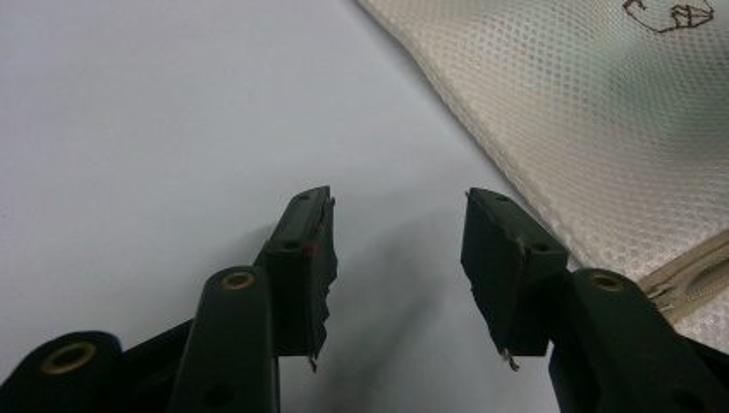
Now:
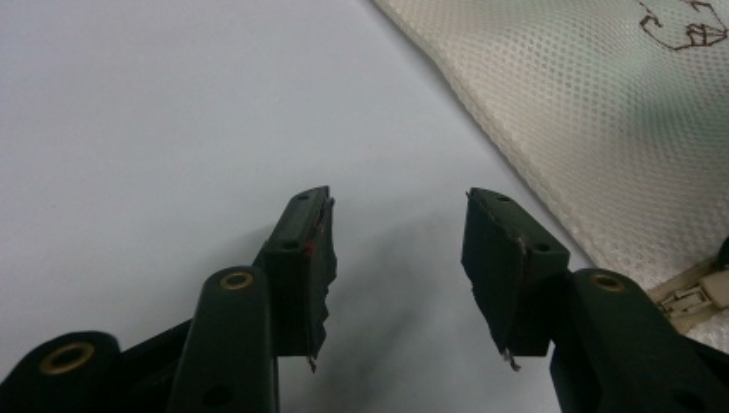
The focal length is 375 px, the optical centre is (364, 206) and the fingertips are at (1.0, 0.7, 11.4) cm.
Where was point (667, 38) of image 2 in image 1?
[652, 21]
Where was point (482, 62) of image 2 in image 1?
[457, 51]
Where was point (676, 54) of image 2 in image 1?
[661, 37]
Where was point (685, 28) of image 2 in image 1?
[669, 10]
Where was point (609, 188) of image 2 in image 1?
[591, 178]
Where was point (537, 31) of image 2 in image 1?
[515, 17]
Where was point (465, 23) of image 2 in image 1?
[439, 10]
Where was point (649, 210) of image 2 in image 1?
[633, 200]
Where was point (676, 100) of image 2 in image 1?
[661, 84]
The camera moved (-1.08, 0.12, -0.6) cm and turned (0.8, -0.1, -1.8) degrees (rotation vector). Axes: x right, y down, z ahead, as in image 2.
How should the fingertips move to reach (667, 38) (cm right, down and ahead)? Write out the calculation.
In image 1: (652, 21)
Lens distortion: small, but the shift is too small to rely on once the turn is undone
Depth: about 20.1 cm
Right of the camera: about 16.5 cm
Down from the camera: about -9.1 cm
Offset = (right, down, depth) - fingertips = (16.5, -9.1, 20.1) - (1.0, 0.7, 11.4) = (15.5, -9.8, 8.7) cm
Would the fingertips close on that exact spot? no
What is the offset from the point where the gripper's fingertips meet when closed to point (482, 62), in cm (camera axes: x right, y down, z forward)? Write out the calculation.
In image 1: (457, 51)
Lens distortion: small
Corrected for the turn = (457, 51) rotated by (-0.8, 0.1, 1.8) degrees = (462, 60)
Disparity in x = 462 - 482 = -20 px
Pixels from centre = 462 - 364 = 98 px
Depth = (focal length * move right - pixels from centre * move ahead) / disparity = (375 * (-1.08) - 98 * (-0.6)) / (-20) = (-405 - (-58.8)) / (-20) = -346.2 / (-20) = 17.3 cm
Right of the camera = (x - centre x) * depth / focal length = (482 - 364) * 17.3 / 375 = 5.4 cm
Down from the camera = (y - centre y) * depth / focal length = (62 - 206) * 17.3 / 375 = -6.6 cm
Offset = (right, down, depth) - fingertips = (5.4, -6.6, 17.3) - (1.0, 0.7, 11.4) = (4.4, -7.3, 5.9) cm
Would the fingertips close on that exact spot? no
